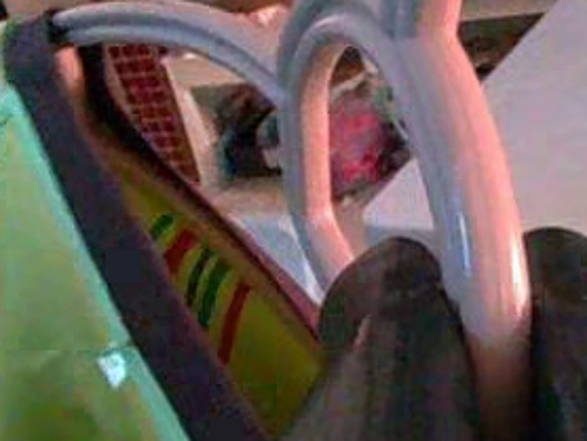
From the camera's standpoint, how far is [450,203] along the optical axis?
0.075m

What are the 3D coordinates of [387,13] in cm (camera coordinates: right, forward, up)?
(0.9, 8.4, 2.1)

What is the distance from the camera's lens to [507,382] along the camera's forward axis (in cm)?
7.1

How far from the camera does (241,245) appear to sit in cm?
20.0

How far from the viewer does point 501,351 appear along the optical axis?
7.2cm

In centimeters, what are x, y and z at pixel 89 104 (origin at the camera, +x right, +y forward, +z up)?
(-4.9, 21.4, 2.8)

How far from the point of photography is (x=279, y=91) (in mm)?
122

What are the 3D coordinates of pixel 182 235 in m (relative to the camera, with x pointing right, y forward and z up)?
(-0.025, 0.205, -0.003)

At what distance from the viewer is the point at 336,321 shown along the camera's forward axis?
0.077 meters

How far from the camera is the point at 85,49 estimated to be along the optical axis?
217mm

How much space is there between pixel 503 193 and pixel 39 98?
0.155 m

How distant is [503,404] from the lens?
71 millimetres

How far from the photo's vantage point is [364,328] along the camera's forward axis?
7.2 cm
